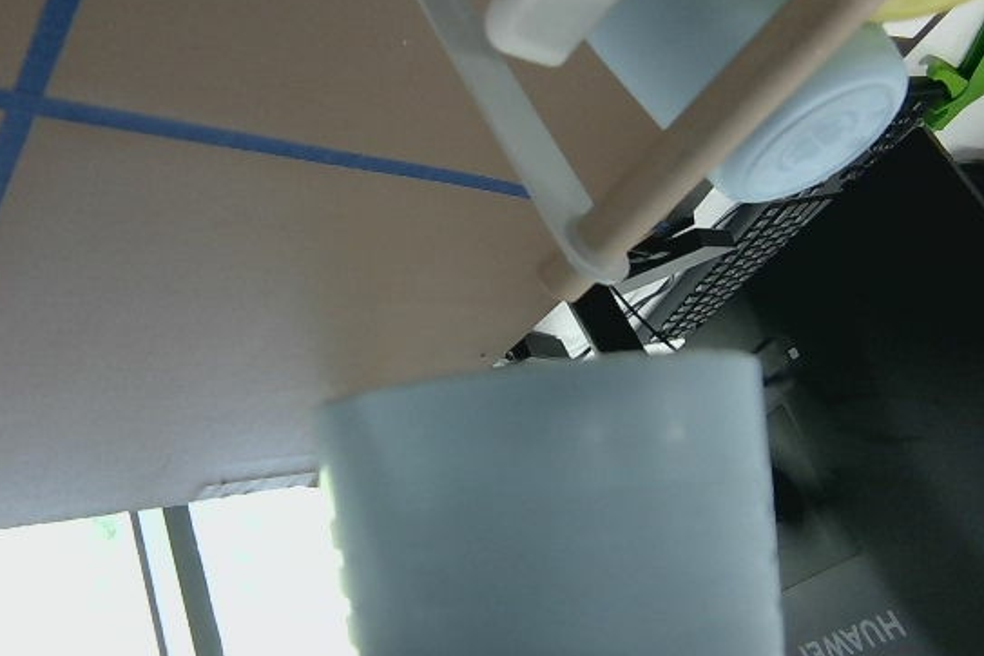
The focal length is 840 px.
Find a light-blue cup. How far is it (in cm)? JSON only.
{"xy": [548, 551], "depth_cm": 9.6}
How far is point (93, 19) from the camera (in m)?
0.289
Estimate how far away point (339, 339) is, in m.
0.553
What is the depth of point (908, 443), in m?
0.570
